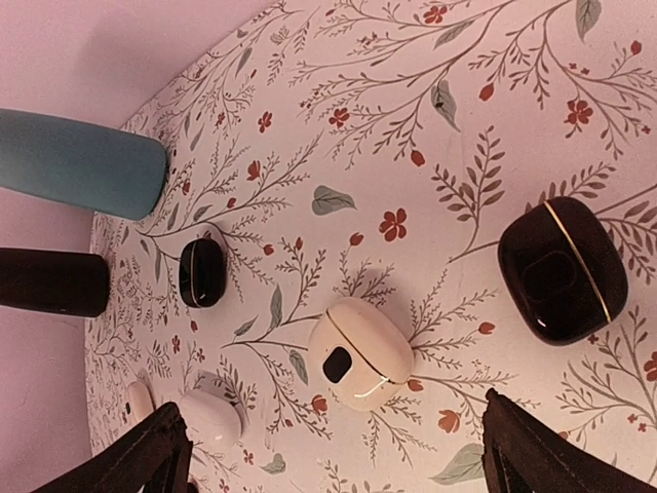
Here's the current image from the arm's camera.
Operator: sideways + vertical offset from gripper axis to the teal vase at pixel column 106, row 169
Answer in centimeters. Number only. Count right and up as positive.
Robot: (-22.4, 2.9)
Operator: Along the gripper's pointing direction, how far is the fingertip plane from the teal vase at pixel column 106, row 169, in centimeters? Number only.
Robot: 23.9
